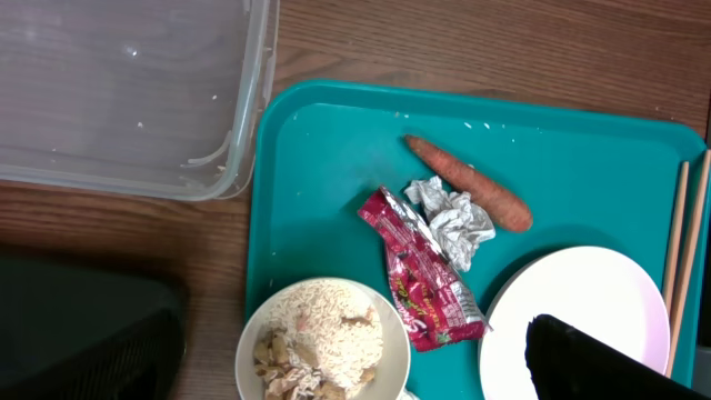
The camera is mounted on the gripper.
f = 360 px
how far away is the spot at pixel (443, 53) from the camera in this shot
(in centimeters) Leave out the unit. 30.5
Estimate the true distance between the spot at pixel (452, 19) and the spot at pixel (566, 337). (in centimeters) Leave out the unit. 29.4
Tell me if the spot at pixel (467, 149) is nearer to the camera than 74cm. yes
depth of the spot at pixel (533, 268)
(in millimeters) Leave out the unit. 300
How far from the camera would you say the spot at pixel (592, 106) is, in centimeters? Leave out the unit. 33.1
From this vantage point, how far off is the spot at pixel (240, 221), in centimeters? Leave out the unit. 28.3
